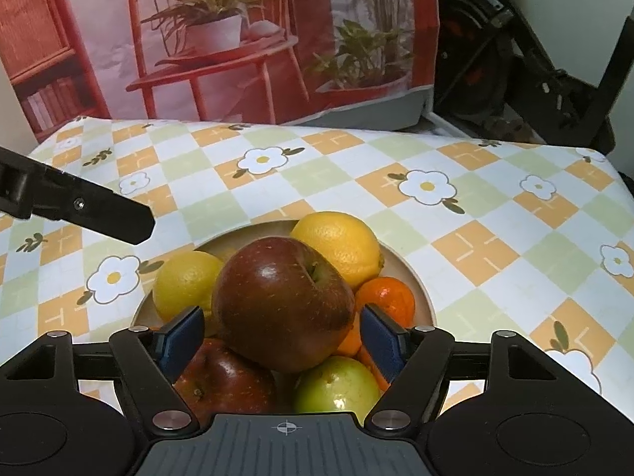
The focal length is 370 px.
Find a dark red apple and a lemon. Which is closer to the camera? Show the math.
Dark red apple: at (284, 307), depth ≈ 14.5 cm
Lemon: at (342, 238), depth ≈ 22.8 cm
Compare the depths: 14.5 < 22.8
Answer: dark red apple
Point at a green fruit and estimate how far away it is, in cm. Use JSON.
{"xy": [339, 384], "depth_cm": 16.3}
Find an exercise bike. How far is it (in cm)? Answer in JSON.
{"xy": [494, 64], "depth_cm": 95.8}
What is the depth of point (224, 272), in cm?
15.8
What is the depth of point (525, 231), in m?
0.27
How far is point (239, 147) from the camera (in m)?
0.44
